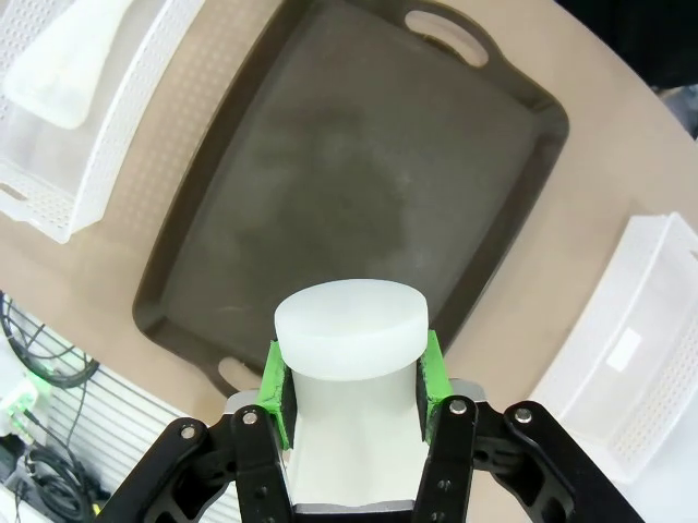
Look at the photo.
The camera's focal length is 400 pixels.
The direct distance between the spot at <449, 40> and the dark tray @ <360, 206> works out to 0.179 meters.
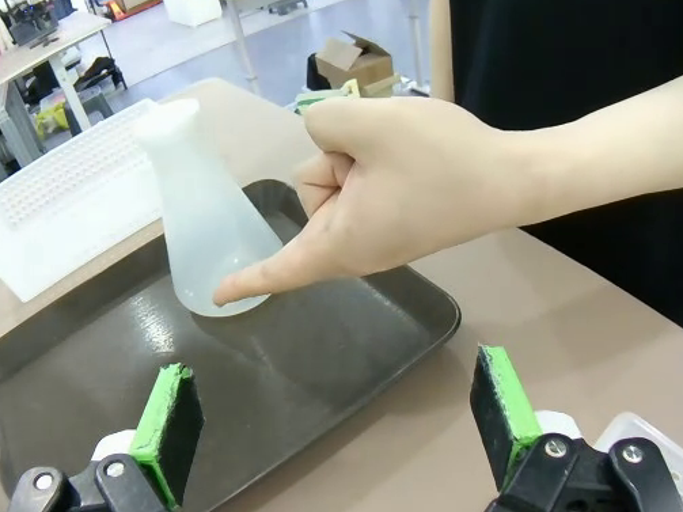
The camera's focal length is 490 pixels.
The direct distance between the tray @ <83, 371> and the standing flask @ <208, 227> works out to 0.183 meters.
